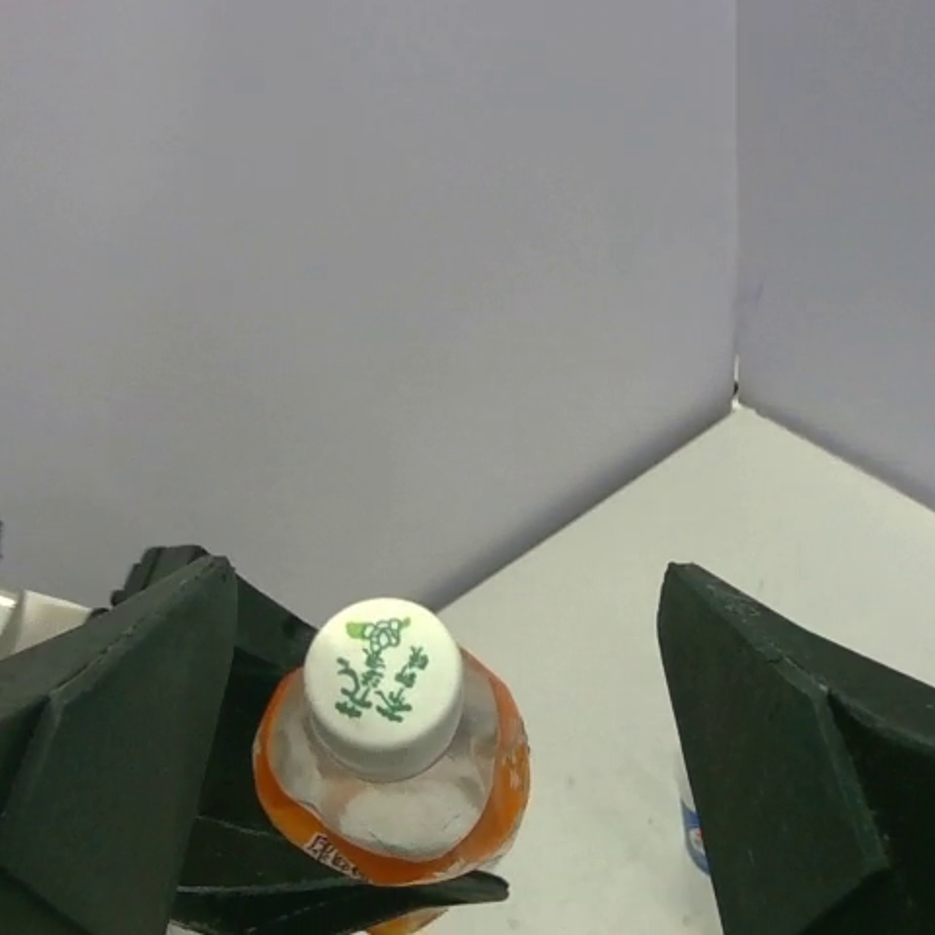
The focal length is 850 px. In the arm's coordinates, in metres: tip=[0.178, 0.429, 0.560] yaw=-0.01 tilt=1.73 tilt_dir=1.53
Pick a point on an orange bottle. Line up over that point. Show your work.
Orange bottle: at (390, 739)
Spot straight below the gripper: (493, 732)
Error right in the image ≈ -0.015 m
Error up in the image ≈ -0.017 m
Image right, in the arm's axes = (cos(yaw), sin(yaw)) = (cos(-0.01), sin(-0.01)) = (1.000, -0.010)
Image up, in the arm's axes = (-sin(yaw), cos(yaw)) = (0.010, 1.000)
Move = error right × image right + error up × image up = -0.015 × (1.000, -0.010) + (-0.017) × (0.010, 1.000) = (-0.015, -0.017) m
Target = tip + move = (0.178, 0.429) + (-0.015, -0.017) = (0.163, 0.412) m
Length of the move = √((-0.015)² + (-0.017)²) = 0.023 m
Lined up to begin with (within 0.02 m)? 0.023 ≥ 0.02, so no
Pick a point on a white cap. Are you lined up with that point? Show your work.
White cap: at (384, 657)
Spot straight below the gripper: (493, 732)
Error right in the image ≈ -0.015 m
Error up in the image ≈ -0.003 m
Image right, in the arm's axes = (cos(yaw), sin(yaw)) = (cos(-0.01), sin(-0.01)) = (1.000, -0.010)
Image up, in the arm's axes = (-sin(yaw), cos(yaw)) = (0.010, 1.000)
Move = error right × image right + error up × image up = -0.015 × (1.000, -0.010) + (-0.003) × (0.010, 1.000) = (-0.015, -0.003) m
Target = tip + move = (0.178, 0.429) + (-0.015, -0.003) = (0.163, 0.426) m
Length of the move = √((-0.015)² + (-0.003)²) = 0.015 m
Lined up (within 0.02 m)? 0.015 < 0.02, so yes
